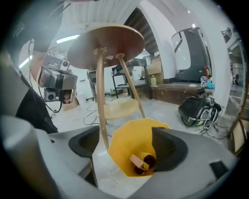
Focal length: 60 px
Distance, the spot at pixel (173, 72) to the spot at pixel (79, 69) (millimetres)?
Approximately 3754mm
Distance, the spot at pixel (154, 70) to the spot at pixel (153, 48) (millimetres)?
Approximately 2175mm
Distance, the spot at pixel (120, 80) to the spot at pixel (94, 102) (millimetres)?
Approximately 2037mm
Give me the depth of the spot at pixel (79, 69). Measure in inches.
Approximately 94.7in
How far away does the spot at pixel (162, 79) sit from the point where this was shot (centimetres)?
Approximately 105.6cm
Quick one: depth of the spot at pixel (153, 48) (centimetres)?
Approximately 212.0cm
